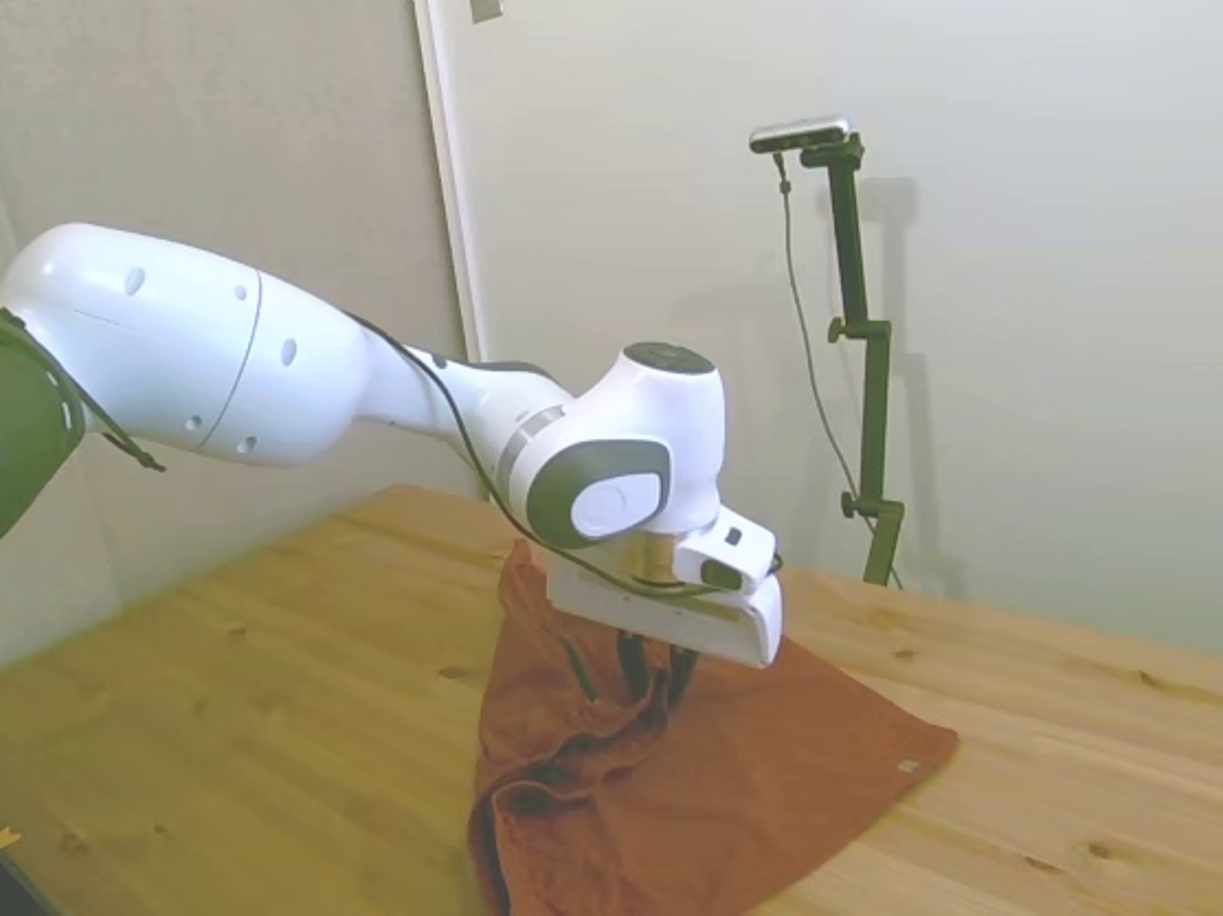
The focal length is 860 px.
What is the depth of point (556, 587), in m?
0.754
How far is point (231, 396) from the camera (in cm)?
45.8
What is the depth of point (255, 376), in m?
0.446
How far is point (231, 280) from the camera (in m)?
0.457
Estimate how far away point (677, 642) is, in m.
0.723
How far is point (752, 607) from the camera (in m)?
0.657
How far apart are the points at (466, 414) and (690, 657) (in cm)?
28.1
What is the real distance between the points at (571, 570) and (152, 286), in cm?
43.4
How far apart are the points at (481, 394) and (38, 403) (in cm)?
34.0
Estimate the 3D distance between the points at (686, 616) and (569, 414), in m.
0.214
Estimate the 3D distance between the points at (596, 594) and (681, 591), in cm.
7.8
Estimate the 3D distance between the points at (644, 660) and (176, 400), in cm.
48.7
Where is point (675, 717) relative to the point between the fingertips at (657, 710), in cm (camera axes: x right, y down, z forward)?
1.2, -0.2, -2.2
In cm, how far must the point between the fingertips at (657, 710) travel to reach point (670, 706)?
2.8
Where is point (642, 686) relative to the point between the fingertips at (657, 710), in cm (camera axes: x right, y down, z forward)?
-1.5, -2.4, -0.8
